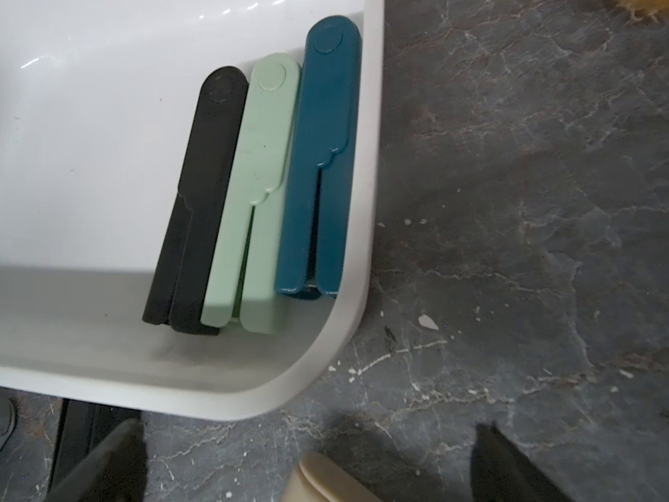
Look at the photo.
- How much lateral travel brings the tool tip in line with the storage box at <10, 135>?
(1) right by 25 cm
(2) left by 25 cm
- 2
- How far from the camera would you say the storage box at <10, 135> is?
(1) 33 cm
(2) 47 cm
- 1
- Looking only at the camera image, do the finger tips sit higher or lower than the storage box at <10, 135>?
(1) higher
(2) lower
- 2
